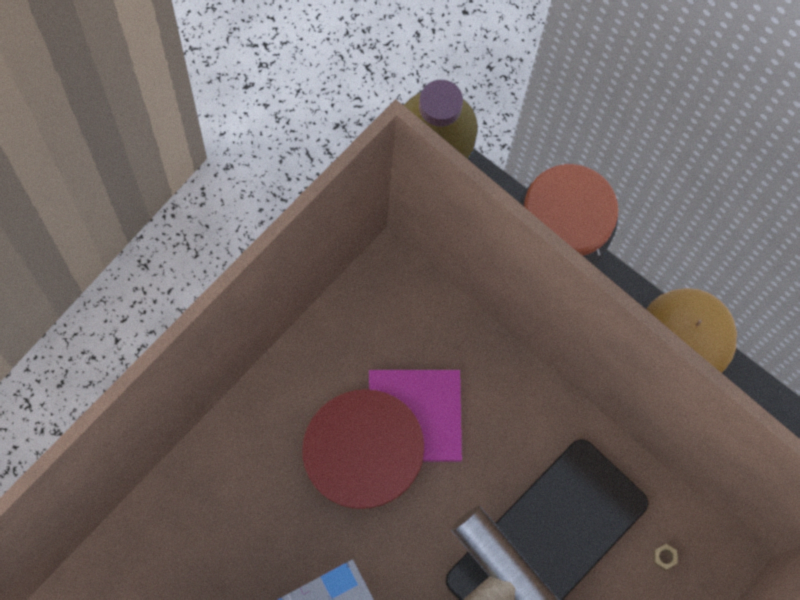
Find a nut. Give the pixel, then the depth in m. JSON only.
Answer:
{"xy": [657, 558], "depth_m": 1.115}

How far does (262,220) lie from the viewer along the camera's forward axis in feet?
6.04

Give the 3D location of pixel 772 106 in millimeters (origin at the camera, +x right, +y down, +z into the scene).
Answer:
(322, -167, 1314)

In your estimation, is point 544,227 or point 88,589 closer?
point 544,227

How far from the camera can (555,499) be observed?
112.5cm

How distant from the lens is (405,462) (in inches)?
43.96

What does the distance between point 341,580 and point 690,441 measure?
0.26 metres

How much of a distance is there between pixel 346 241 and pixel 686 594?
0.36 metres

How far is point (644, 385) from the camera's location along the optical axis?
1.03 m

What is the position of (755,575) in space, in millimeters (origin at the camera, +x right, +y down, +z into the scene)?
(262, 203, 1122)

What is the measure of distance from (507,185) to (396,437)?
8.94 inches

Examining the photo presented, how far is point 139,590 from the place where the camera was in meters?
1.10

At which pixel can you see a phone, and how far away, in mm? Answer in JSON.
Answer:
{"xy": [563, 521], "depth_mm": 1120}

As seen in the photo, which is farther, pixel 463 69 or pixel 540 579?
pixel 463 69

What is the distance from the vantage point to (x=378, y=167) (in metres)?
1.04

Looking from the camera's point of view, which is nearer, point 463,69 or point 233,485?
point 233,485

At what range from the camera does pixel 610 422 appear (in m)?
1.15

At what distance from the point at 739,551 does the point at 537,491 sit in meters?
0.16

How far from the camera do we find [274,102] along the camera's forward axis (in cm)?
188.6
